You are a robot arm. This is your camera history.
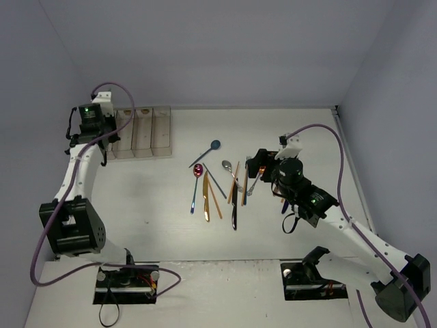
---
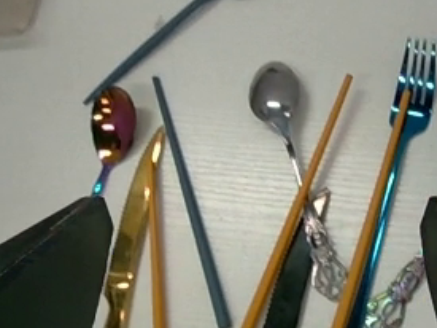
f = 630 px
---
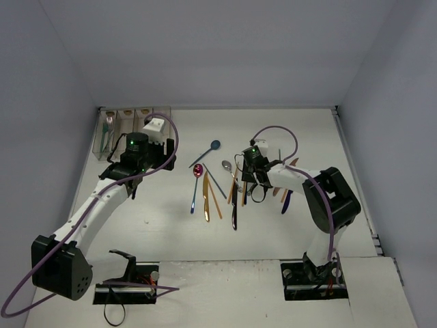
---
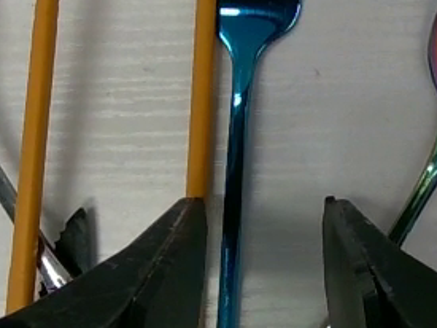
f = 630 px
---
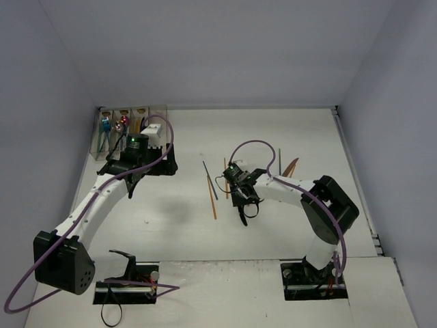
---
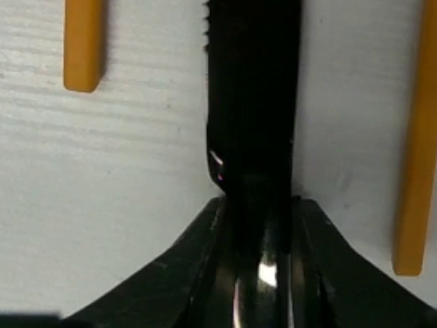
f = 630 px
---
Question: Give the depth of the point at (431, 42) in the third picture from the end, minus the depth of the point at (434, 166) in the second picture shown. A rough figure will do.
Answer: -225 mm

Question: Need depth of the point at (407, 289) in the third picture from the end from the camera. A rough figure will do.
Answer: 87 mm

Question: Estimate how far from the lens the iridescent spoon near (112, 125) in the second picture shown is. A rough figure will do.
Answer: 430 mm

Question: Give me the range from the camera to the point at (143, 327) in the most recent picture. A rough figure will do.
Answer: 75 mm

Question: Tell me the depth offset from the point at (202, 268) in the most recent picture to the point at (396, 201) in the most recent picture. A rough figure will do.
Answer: 45 mm

